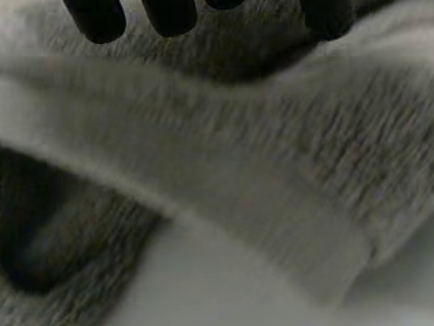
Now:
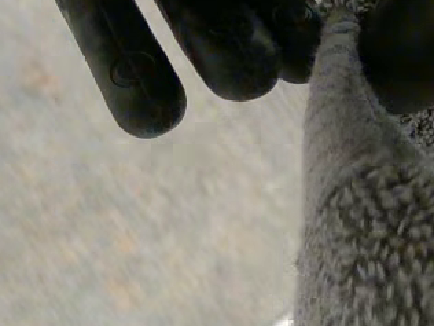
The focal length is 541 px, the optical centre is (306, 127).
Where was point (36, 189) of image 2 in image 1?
out of view
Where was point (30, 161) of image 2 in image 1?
out of view
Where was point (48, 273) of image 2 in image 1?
out of view
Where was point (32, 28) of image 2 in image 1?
out of view
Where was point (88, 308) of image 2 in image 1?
out of view
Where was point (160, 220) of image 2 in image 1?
out of view
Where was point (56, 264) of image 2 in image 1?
out of view
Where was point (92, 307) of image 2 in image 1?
out of view
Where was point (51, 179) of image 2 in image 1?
out of view
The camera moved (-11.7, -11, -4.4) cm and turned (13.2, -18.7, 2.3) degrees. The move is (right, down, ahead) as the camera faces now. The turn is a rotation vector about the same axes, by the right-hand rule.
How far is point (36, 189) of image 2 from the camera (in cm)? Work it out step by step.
Match in image 1: out of view, so can't triangulate
Depth: about 60.1 cm
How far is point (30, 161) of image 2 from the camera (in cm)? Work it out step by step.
Match in image 1: out of view, so can't triangulate
Depth: about 60.1 cm
